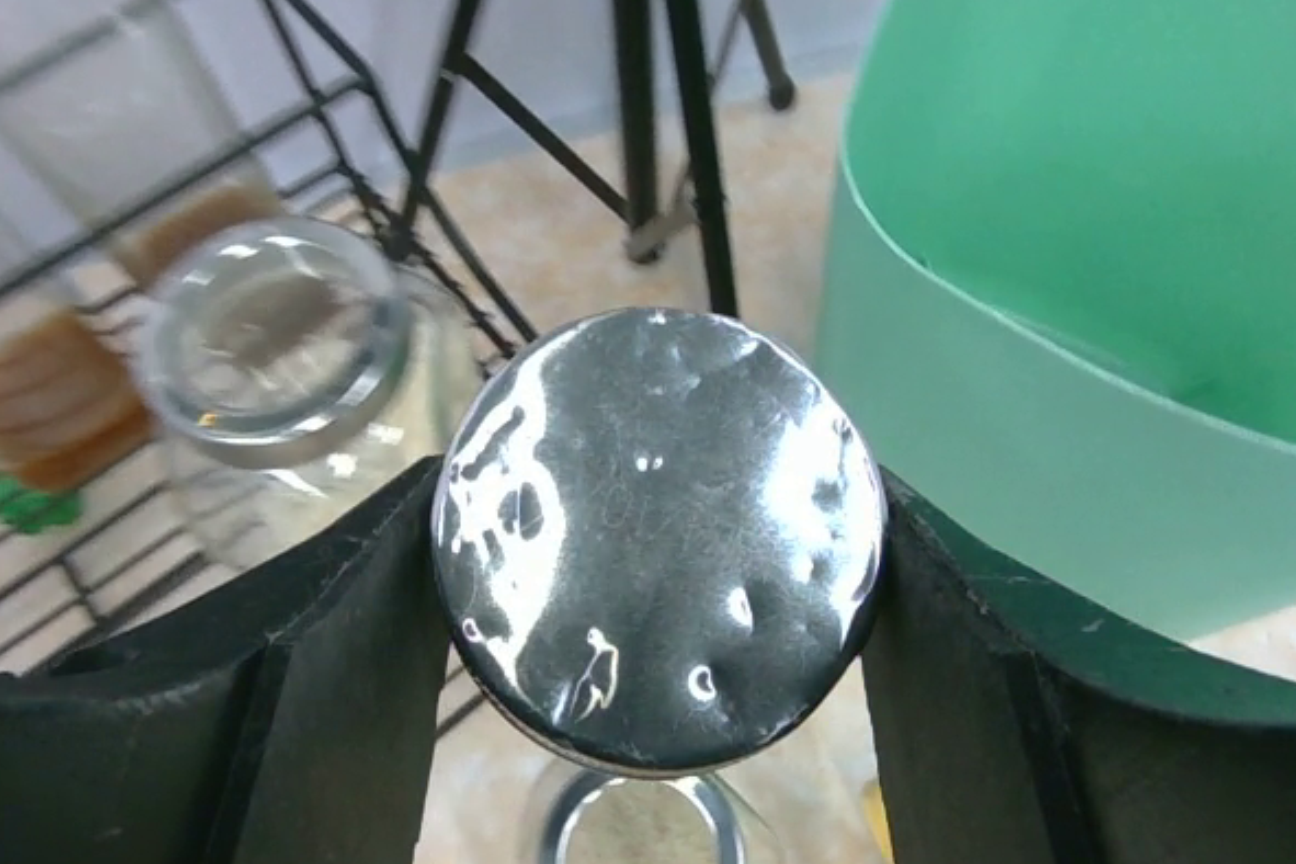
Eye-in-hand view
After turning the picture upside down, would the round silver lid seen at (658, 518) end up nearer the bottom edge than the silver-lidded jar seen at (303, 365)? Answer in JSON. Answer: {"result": "no"}
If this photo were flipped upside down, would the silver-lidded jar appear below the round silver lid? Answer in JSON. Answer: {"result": "yes"}
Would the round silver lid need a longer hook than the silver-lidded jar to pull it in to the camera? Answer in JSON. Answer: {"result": "no"}
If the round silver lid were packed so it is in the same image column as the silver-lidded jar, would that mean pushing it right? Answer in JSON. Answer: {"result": "no"}
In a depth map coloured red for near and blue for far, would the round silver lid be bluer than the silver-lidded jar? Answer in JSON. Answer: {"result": "no"}
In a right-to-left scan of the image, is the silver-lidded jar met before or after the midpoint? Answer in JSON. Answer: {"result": "after"}
